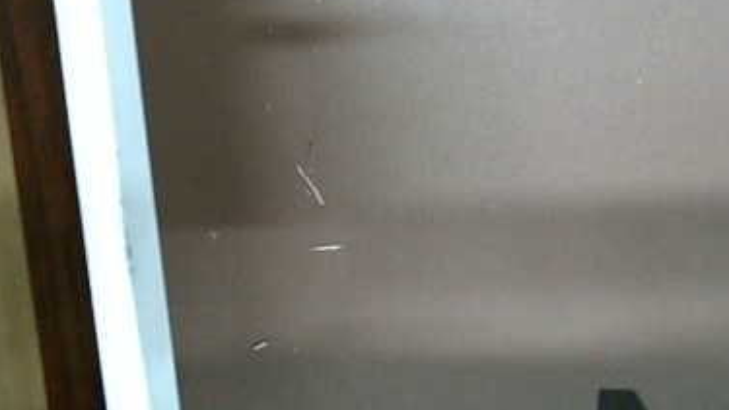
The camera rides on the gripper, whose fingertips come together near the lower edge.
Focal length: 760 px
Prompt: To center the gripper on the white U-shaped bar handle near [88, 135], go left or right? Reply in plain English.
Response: The answer is left.

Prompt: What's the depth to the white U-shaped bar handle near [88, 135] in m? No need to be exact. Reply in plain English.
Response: The camera is 0.13 meters from the white U-shaped bar handle near [88, 135].

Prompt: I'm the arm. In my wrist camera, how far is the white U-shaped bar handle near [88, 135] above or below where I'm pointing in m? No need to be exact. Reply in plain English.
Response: 0.06 meters up in the wrist view.

